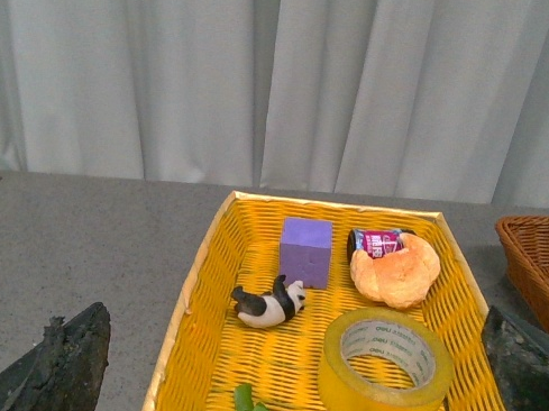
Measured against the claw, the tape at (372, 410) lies right.
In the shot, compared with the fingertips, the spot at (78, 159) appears higher.
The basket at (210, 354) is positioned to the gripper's left.
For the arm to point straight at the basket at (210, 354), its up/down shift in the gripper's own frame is 24 cm down.
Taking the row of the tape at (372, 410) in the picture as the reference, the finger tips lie above it.
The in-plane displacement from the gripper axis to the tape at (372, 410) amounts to 8 cm right and 22 cm down.
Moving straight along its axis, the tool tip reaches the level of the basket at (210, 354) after 23 cm.
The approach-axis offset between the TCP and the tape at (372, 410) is 15 cm.
